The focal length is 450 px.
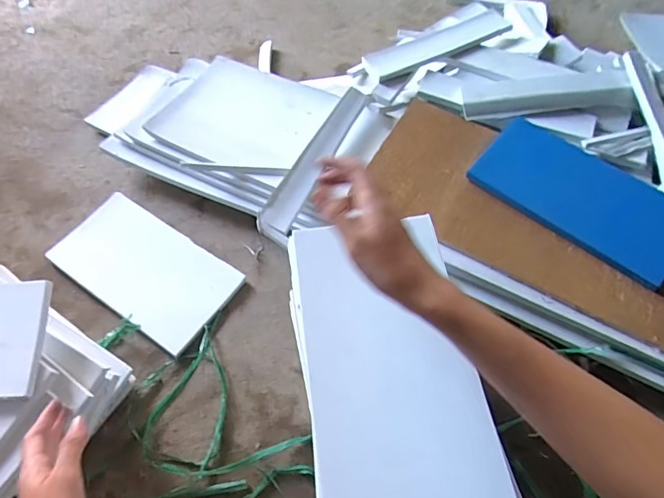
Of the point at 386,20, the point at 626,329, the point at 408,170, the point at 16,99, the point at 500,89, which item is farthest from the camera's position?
the point at 386,20

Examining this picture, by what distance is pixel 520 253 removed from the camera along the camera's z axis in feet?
2.091

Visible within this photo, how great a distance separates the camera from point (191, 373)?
0.606 metres

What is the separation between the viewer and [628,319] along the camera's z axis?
0.586m

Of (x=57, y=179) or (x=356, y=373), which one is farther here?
(x=57, y=179)

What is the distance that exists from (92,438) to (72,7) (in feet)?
3.339

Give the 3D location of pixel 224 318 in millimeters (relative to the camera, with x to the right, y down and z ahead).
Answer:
(-159, 102, 655)

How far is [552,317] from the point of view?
60.3cm

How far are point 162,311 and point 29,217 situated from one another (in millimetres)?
322

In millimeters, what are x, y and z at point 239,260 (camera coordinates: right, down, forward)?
(-148, 18, 705)

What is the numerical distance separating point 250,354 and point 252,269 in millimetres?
134

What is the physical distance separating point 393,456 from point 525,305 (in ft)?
1.049

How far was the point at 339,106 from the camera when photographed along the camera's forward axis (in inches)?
28.87

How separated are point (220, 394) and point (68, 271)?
0.319m

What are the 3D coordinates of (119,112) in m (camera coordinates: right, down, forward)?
(-0.412, -0.264, 0.855)

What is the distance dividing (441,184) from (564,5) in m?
0.706

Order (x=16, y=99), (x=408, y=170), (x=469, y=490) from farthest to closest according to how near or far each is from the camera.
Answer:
(x=16, y=99) → (x=408, y=170) → (x=469, y=490)

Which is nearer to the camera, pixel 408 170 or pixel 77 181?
pixel 408 170

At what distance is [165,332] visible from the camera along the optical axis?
2.065ft

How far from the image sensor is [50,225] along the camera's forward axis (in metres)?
0.741

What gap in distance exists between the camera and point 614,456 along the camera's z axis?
0.915 feet

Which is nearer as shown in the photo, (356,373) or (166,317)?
(356,373)

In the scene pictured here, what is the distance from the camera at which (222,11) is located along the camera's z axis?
1.052 meters
